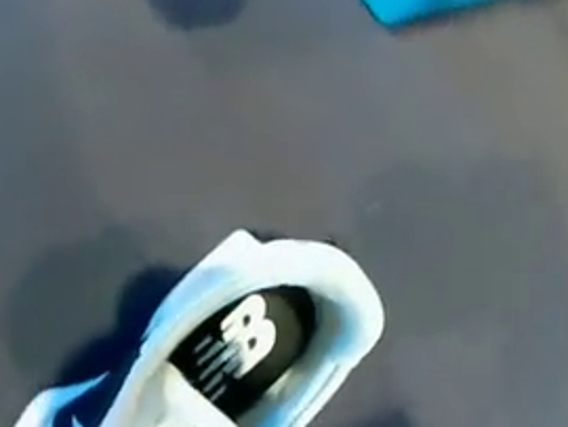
(1) camera to the spot at pixel (468, 293) distance pls
Use mm.
Solution: approximately 307 mm
(2) Could you estimate how far the spot at pixel (55, 423) is from the camera, in mm?
Solution: approximately 181 mm
(3) Which object has the greater depth, the spot at pixel (438, 72) or the spot at pixel (104, 144)?
Solution: the spot at pixel (438, 72)
(4) Tell me the distance from the viewpoint to the spot at pixel (558, 120). Use mm.
Solution: approximately 369 mm
